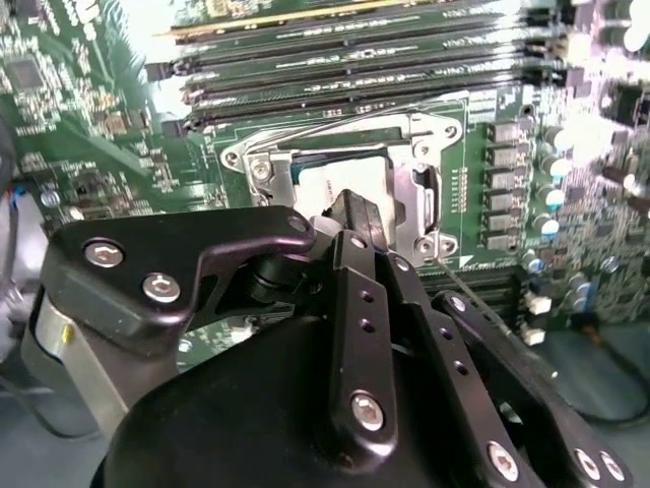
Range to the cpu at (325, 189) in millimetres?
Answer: 175 mm
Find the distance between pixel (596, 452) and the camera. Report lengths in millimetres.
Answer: 83 mm
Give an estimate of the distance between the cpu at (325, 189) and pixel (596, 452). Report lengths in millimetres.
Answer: 127 mm
